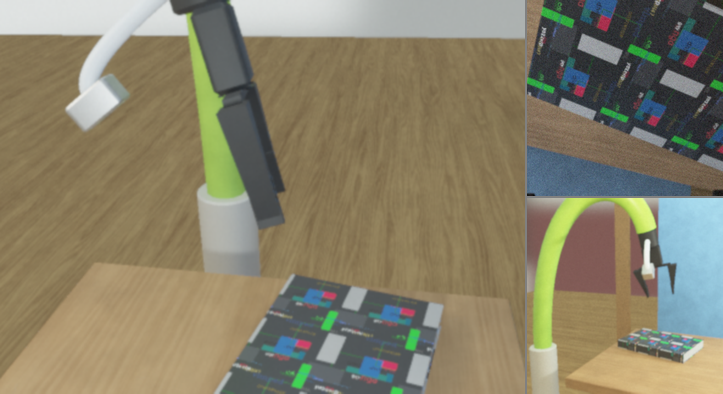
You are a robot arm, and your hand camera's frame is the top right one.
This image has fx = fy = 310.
Please tell me whether pixel column 714, row 85 or pixel column 690, row 178 is farther from the camera.
Answer:
pixel column 690, row 178
What distance is pixel column 615, row 135 from the camera at? Round it.
Answer:
16 inches
What's the distance between the book located at column 664, row 56 and pixel column 714, row 85? Round it.
Answer:
2 inches
At what distance from the camera does pixel column 605, row 75 appear? Round it.
Answer:
12 inches
Compare the depth of the book located at column 664, row 56 and pixel column 680, row 145. Which is farther?
Answer:
pixel column 680, row 145
What's the camera's distance to pixel column 566, row 79? Round it.
Answer:
13 inches
